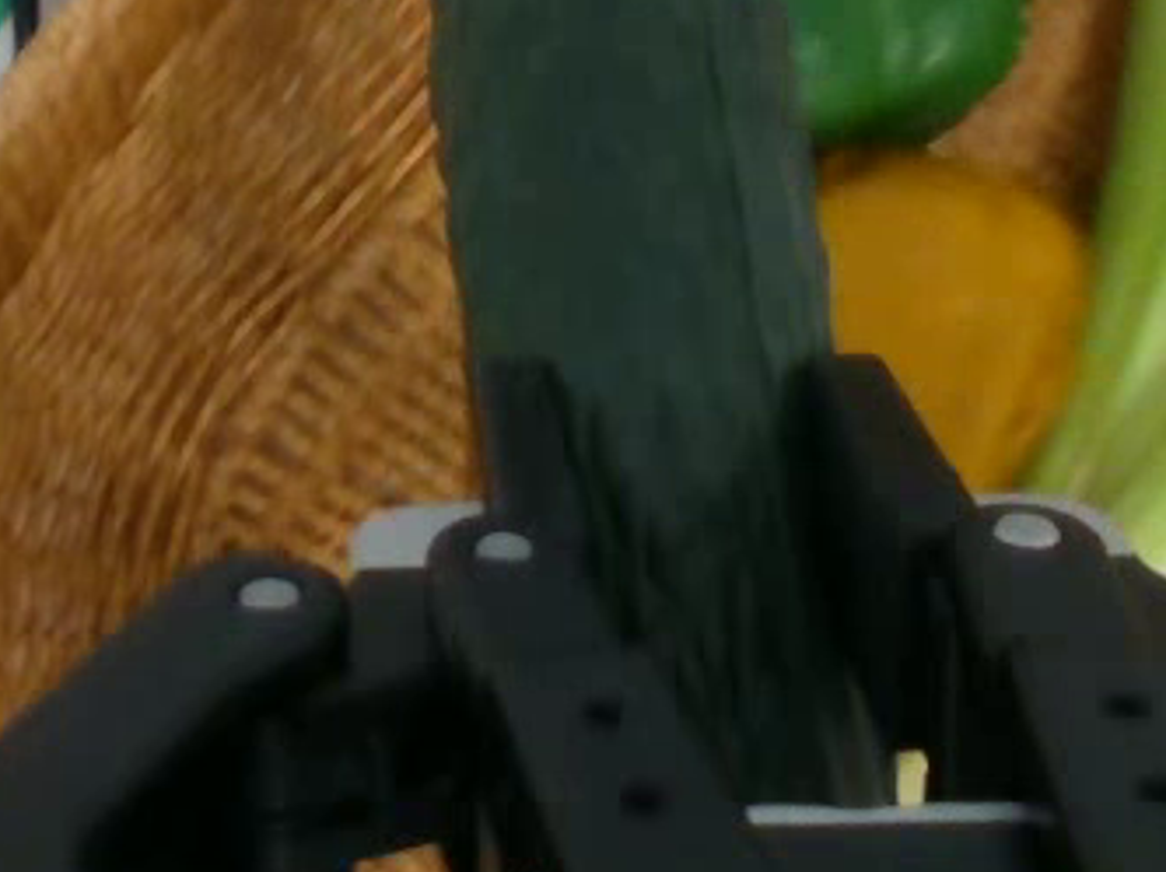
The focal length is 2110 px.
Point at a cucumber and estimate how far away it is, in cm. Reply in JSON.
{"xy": [625, 106], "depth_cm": 19.0}
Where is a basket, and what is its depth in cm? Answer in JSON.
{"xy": [127, 348], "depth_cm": 35.0}
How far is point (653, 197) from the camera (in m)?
0.187
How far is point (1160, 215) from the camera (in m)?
0.351
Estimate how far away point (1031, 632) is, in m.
0.132
